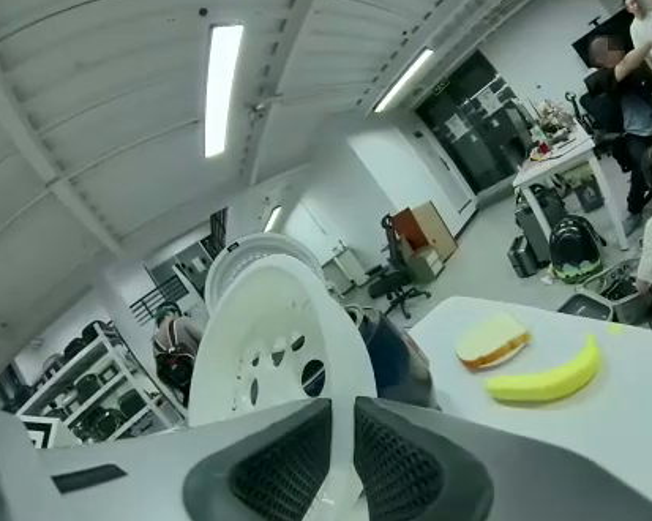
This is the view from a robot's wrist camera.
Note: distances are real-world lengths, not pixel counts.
Prompt: Please give distance of pixel column 231, row 176 from pixel column 376, row 207.
Response: about 225 centimetres

Prompt: What distance separates pixel column 445, row 92 from pixel column 155, row 204?
Response: about 525 centimetres

Prompt: Tell me if pixel column 155, row 204 is beyond 100 centimetres from the camera.
Response: yep

Prompt: Work out whether pixel column 445, row 92 or pixel column 542, row 401 is the more distant one.
Response: pixel column 445, row 92

Prompt: Is pixel column 509, row 179 further away from the camera than pixel column 431, row 128?
Response: nope

